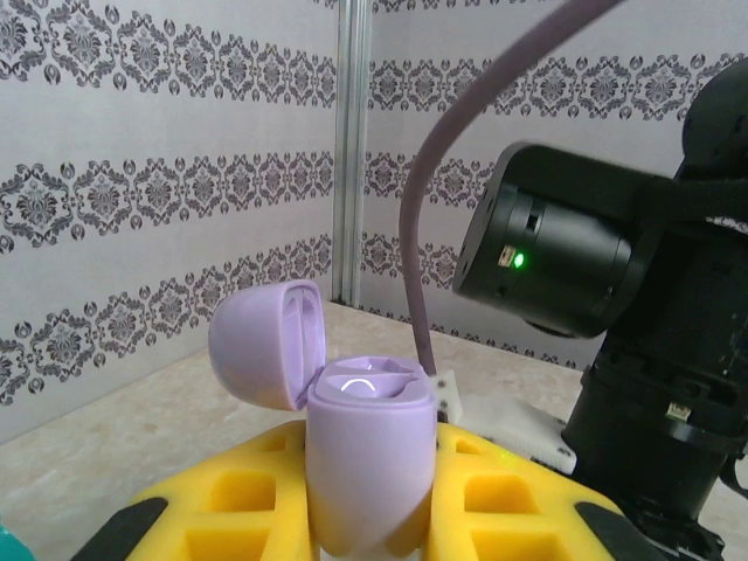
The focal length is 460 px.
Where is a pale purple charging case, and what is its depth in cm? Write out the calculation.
Position in the image: (369, 403)
Edges: (266, 285), (421, 539)
Apparent span = sqrt((421 - 266)^2 + (539 - 285)^2) = 298 px
Physical span: about 4.9 cm
Distance from the camera = focal length * physical span / apparent span = 460 * 4.9 / 298 = 7.6 cm
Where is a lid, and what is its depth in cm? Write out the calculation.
Position in the image: (265, 338)
Edges: (262, 287), (272, 407)
Apparent span = sqrt((272 - 262)^2 + (407 - 287)^2) = 120 px
Physical span: about 2.1 cm
Distance from the camera = focal length * physical span / apparent span = 460 * 2.1 / 120 = 8.1 cm
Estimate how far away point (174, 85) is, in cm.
47.7
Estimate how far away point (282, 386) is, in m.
0.08
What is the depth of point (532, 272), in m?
0.17
